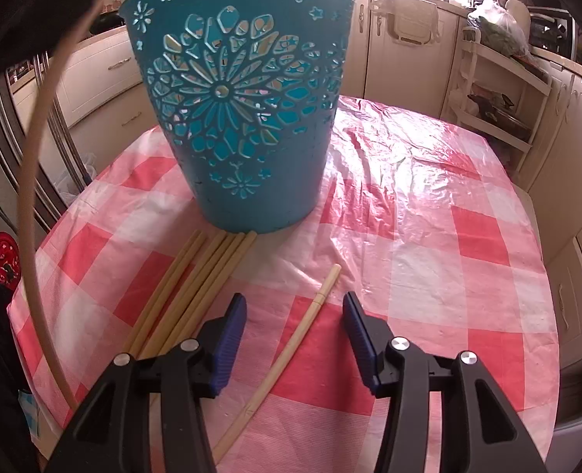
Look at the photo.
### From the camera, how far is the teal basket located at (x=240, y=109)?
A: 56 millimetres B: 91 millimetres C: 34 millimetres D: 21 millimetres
B

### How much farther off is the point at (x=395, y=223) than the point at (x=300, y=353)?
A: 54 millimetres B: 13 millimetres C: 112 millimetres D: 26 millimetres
A

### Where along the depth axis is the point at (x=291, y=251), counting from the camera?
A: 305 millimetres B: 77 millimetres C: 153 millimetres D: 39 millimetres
C

